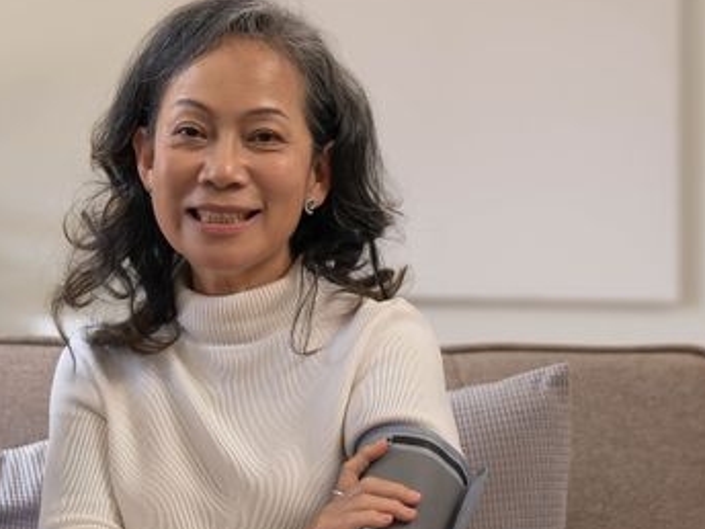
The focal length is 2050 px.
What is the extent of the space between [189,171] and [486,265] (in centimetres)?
151

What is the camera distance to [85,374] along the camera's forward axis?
6.16 feet

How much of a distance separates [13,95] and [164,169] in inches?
60.6

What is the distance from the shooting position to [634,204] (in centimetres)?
333

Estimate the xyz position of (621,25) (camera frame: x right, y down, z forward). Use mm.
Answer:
(439, -388, 3349)

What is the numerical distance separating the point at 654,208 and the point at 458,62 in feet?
1.30

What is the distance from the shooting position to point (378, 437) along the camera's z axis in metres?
1.76

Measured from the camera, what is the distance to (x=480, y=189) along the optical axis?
3322 millimetres

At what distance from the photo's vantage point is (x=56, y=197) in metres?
3.34

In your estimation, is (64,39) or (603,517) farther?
(64,39)

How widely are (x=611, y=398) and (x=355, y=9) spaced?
1286mm

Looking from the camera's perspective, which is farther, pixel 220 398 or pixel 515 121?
pixel 515 121

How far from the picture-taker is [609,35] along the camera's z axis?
334cm

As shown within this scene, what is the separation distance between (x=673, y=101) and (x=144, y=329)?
164 centimetres

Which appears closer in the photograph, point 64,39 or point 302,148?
point 302,148

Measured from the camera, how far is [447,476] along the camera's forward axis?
1690 mm

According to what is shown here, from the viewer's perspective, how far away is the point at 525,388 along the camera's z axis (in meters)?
2.07

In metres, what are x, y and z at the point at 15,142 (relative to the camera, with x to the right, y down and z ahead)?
(-0.55, -0.20, 3.34)

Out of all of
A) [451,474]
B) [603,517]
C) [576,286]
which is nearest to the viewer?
[451,474]

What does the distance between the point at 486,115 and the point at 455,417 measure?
52.3 inches

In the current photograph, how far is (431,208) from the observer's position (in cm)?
331

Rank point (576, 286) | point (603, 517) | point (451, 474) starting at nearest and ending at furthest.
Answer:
point (451, 474), point (603, 517), point (576, 286)

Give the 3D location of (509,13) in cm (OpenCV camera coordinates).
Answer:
(26, -41, 335)
